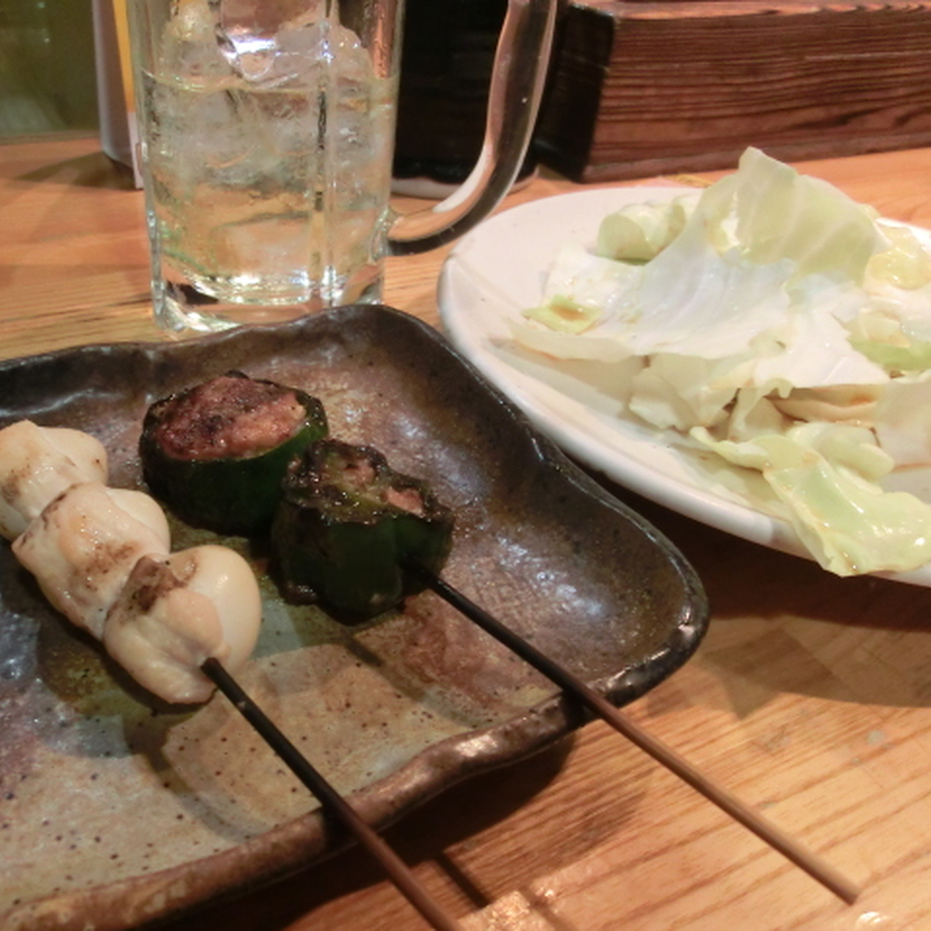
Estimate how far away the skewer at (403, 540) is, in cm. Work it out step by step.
Edges: (148, 408), (857, 894)
Physical span ≈ 15.9 cm
Span in the image = sqrt((857 - 148)^2 + (894 - 408)^2) = 860 px
Focal length ≈ 860 px
Distance = focal length * physical span / span in the image = 860 * 15.9 / 860 = 15.9 cm
